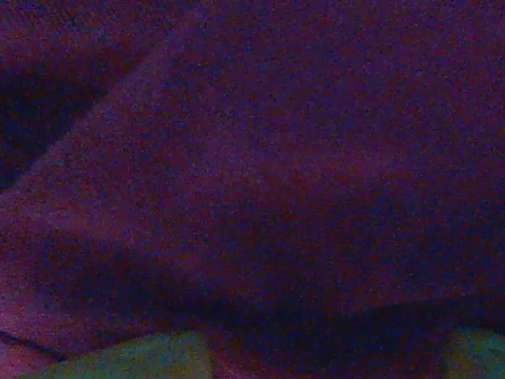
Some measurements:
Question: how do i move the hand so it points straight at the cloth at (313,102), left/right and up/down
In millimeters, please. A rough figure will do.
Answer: Left 2 mm, up 43 mm

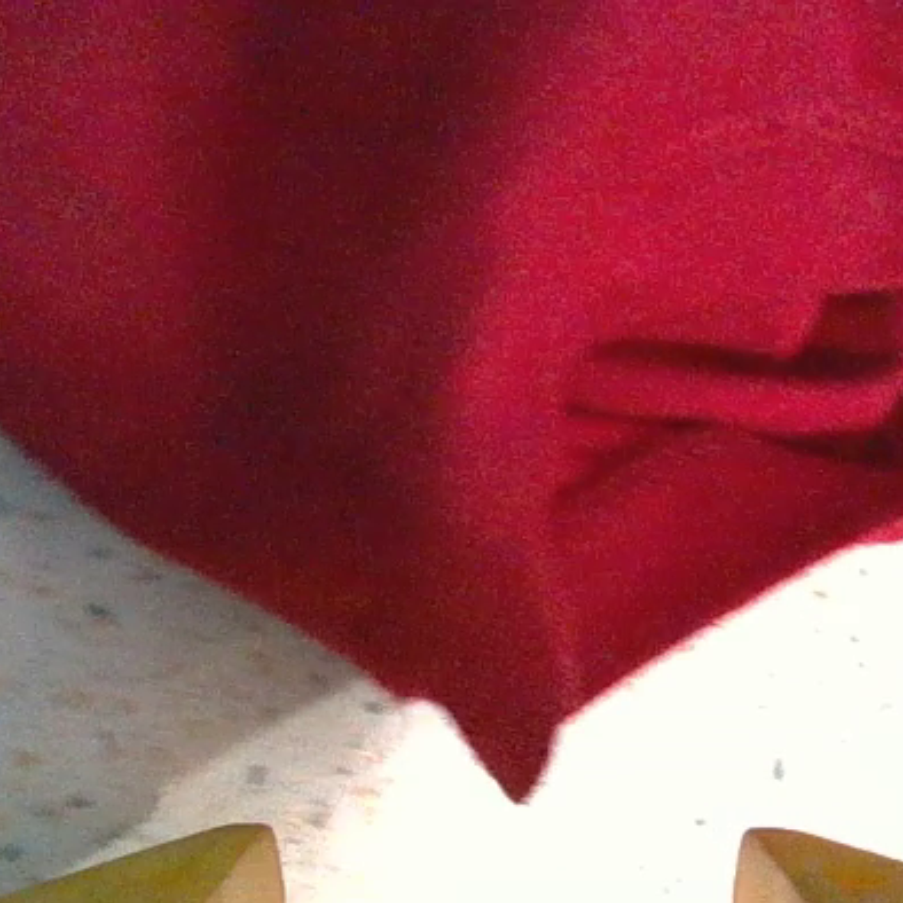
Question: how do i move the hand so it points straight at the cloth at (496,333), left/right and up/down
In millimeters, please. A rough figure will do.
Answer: Left 1 mm, up 54 mm

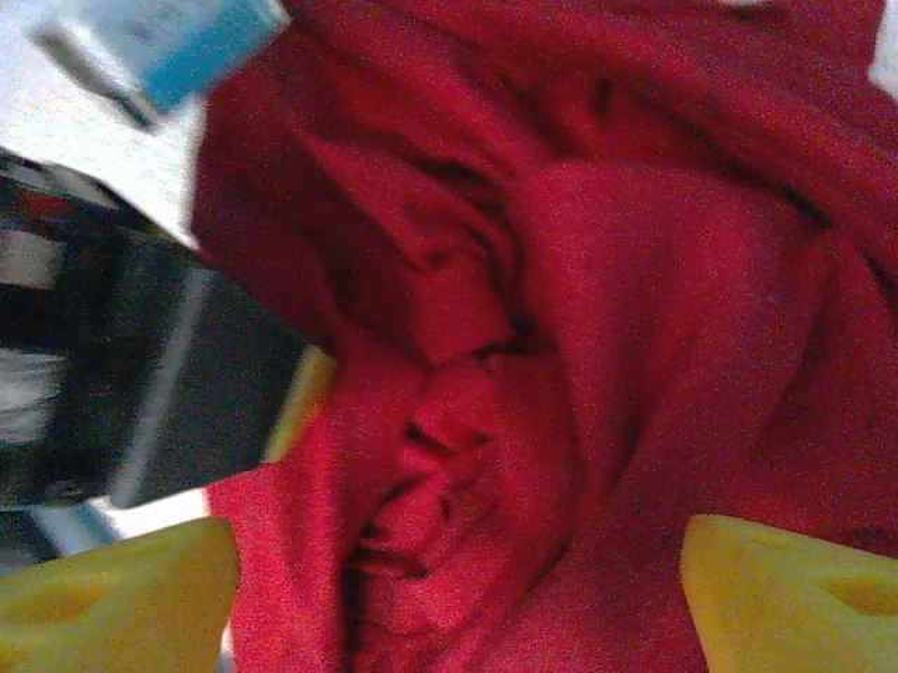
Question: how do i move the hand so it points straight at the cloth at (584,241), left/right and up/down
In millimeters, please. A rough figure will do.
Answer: Right 34 mm, up 32 mm

